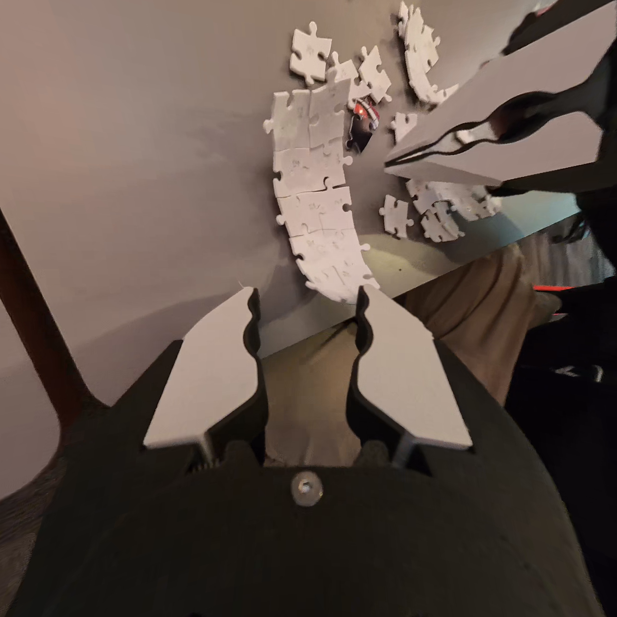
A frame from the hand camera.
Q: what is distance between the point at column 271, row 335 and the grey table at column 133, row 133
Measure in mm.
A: 123 mm
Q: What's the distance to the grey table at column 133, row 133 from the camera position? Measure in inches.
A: 4.9 in
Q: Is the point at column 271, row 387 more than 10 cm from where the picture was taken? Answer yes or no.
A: yes
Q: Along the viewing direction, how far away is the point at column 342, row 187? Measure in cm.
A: 18.0 cm
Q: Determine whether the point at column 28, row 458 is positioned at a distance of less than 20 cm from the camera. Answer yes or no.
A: yes
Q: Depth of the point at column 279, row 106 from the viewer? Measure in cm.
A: 13.3 cm
